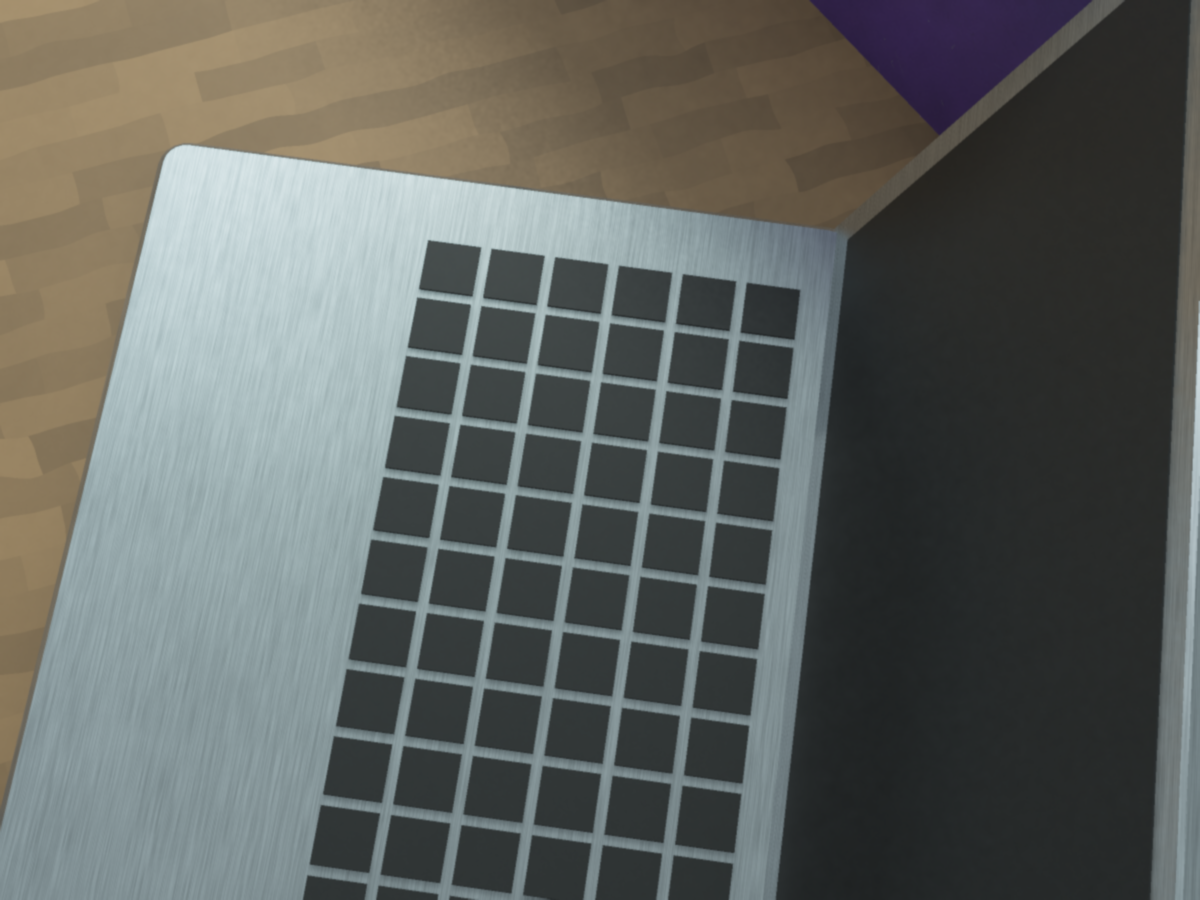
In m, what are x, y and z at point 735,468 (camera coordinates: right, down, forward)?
(0.039, 0.005, 0.629)

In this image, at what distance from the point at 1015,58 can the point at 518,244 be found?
0.153 metres

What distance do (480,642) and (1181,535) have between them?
228 mm

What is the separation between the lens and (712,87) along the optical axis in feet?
2.268

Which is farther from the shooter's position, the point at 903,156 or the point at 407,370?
the point at 903,156

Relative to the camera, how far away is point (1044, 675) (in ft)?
1.558

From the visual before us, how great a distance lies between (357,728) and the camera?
59.9 cm

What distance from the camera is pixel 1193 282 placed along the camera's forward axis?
460mm

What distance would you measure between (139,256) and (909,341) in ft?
0.752

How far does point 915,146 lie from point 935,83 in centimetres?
2.4

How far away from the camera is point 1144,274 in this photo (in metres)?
0.479

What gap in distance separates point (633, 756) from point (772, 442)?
10.0 cm

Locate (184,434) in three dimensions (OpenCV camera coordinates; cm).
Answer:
(-11.8, -0.4, 63.1)

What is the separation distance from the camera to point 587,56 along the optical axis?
0.695 metres

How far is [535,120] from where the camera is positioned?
26.99 inches

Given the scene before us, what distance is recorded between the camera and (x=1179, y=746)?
42.1 centimetres

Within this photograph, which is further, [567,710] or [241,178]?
[241,178]

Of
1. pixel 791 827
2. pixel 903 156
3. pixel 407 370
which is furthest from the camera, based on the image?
pixel 903 156

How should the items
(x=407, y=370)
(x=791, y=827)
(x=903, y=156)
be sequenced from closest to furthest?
(x=791, y=827)
(x=407, y=370)
(x=903, y=156)

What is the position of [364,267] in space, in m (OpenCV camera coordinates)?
(-0.069, -0.054, 0.652)

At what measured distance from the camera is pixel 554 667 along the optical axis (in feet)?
1.992

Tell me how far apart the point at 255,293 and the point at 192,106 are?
0.247 ft

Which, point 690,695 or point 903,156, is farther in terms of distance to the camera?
point 903,156
